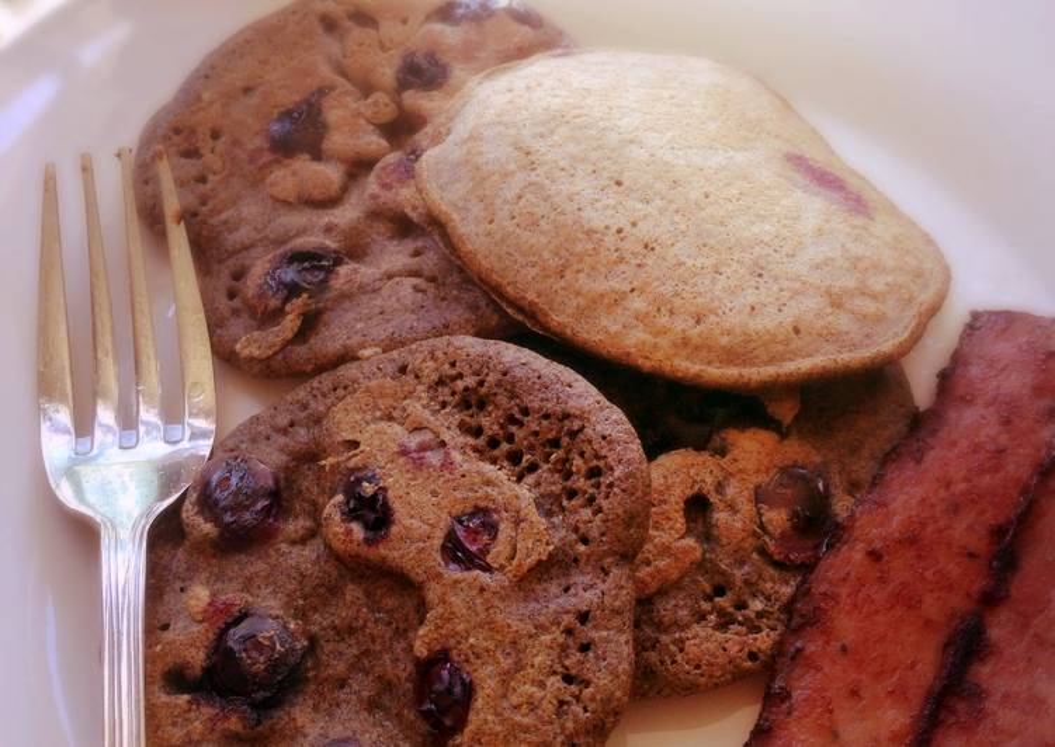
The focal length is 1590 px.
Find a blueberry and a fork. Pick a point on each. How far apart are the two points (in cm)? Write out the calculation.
Blueberry: pixel (795, 514), depth ≈ 22.5 cm
Fork: pixel (113, 452), depth ≈ 23.2 cm
Offset in the image plane ≈ 9.9 cm
Depth offset = 23.2 - 22.5 = 0.7 cm
Straight-line distance = sqrt(offset in the image plane^2 + depth offset^2) = sqrt(9.9^2 + 0.7^2) = 9.9 cm
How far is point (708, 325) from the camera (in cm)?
22.6
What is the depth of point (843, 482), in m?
0.230
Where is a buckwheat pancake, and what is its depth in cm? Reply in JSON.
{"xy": [675, 219], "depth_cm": 23.4}
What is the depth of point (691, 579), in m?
0.221
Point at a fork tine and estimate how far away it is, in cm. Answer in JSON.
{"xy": [100, 316], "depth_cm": 24.5}
